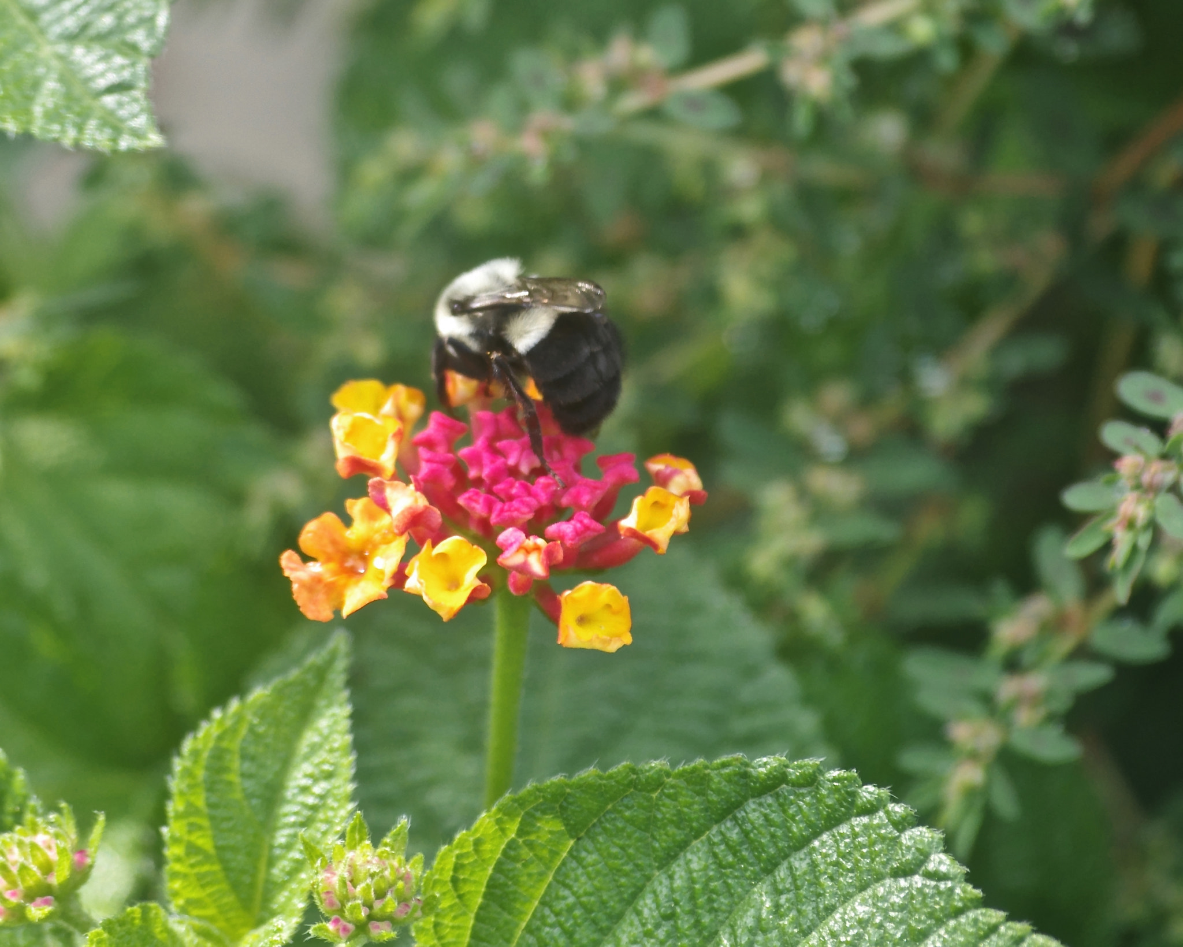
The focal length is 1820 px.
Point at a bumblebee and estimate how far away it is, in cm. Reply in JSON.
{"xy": [531, 342], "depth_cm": 15.2}
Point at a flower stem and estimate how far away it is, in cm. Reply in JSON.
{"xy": [504, 693], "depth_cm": 14.8}
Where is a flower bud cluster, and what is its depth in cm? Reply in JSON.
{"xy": [482, 512], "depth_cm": 14.2}
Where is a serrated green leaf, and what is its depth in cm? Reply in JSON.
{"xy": [565, 695], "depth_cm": 18.4}
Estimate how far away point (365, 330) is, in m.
0.24
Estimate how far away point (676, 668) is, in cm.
18.2
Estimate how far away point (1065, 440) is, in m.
0.22
